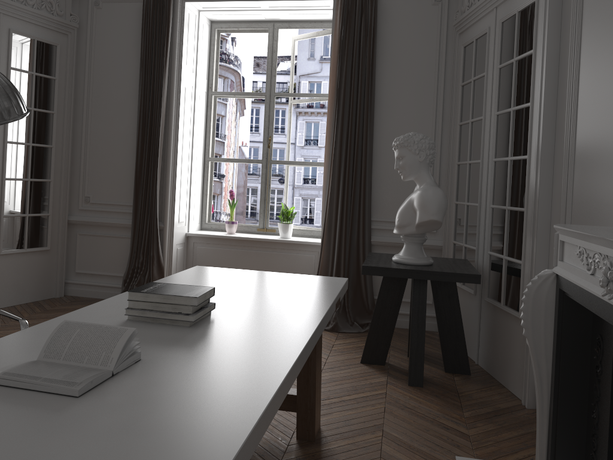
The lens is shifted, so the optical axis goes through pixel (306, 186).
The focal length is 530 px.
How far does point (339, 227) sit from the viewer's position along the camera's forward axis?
190 inches

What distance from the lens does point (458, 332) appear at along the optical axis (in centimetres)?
368

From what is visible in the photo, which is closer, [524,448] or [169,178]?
[524,448]

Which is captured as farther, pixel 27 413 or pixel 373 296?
pixel 373 296

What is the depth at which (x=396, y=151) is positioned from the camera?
373 cm

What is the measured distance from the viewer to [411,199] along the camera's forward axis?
3.58 m

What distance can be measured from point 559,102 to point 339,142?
2.07 metres

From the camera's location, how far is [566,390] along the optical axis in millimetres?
2183

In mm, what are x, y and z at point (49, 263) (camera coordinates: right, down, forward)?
(-2536, 752, 5220)

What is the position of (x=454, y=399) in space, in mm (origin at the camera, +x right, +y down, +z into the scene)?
(904, 1293, 3227)

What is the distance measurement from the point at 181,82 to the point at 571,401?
430cm

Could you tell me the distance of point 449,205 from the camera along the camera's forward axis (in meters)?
4.60

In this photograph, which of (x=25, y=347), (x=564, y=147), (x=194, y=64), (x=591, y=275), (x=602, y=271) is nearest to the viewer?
(x=25, y=347)

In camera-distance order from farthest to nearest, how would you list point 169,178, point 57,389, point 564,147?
point 169,178 → point 564,147 → point 57,389

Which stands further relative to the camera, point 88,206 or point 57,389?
point 88,206

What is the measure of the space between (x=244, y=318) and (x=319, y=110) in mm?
6859

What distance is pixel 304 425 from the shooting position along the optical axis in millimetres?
2591

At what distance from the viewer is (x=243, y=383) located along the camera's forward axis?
134cm

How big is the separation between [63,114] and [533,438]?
4.86m

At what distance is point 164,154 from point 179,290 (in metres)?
3.54

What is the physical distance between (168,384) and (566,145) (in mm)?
2581

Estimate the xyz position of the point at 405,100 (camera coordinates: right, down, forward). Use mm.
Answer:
(907, -793, 4844)

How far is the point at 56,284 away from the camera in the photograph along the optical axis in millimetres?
5290
